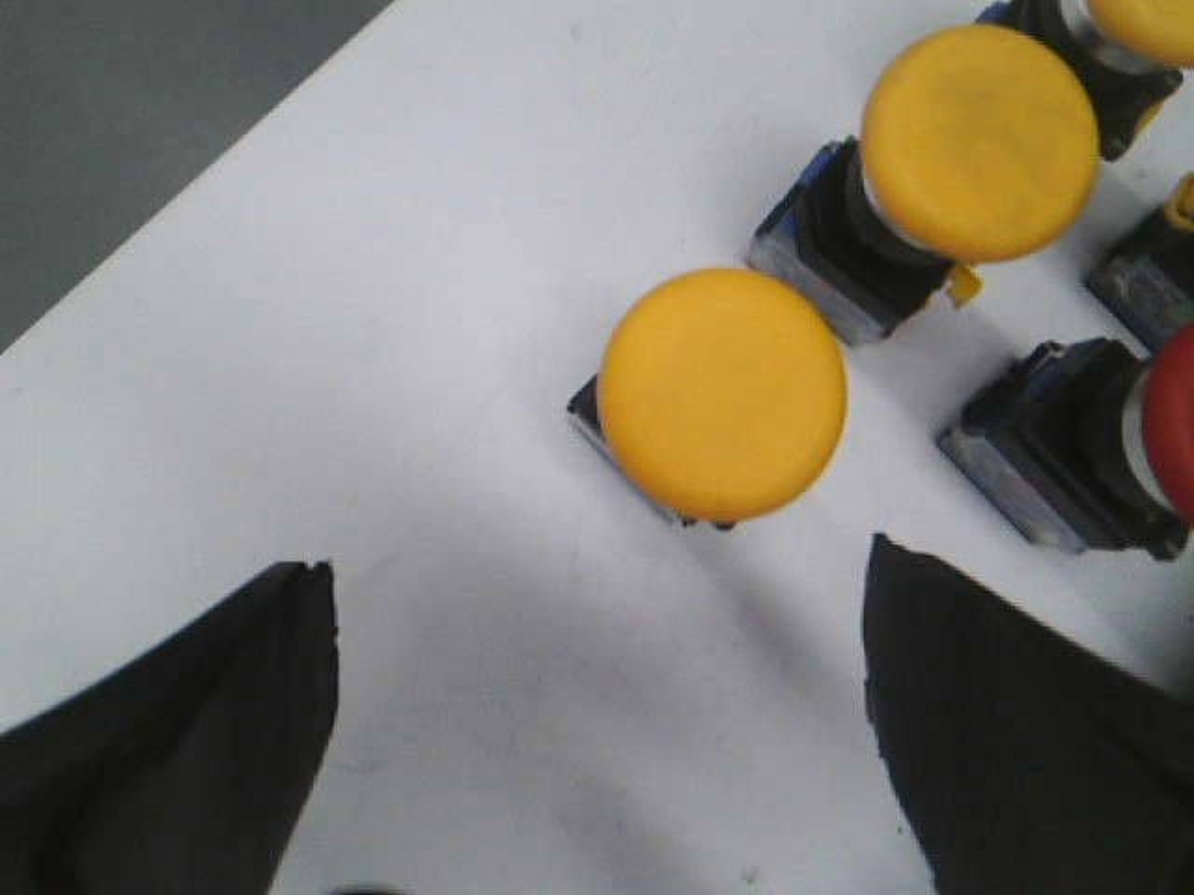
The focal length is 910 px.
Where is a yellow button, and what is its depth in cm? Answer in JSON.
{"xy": [722, 373], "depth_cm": 13.9}
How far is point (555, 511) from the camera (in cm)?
21.0
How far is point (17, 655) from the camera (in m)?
0.200
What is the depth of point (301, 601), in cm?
10.3
